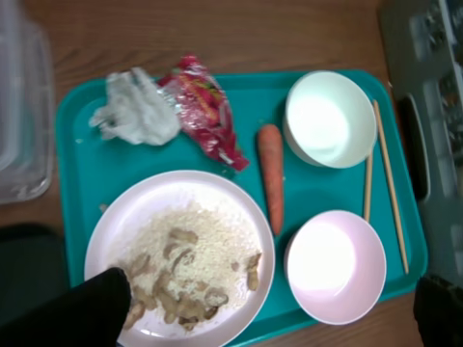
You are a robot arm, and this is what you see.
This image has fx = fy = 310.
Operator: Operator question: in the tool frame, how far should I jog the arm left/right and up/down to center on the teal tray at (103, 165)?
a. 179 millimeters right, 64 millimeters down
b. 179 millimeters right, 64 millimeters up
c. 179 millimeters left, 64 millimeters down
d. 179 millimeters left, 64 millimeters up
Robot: c
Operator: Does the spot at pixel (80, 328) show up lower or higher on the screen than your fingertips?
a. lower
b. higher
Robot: a
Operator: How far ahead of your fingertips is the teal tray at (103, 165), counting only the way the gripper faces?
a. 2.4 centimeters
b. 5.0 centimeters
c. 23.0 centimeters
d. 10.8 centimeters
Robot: c
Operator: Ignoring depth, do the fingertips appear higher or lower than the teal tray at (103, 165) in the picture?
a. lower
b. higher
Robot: a
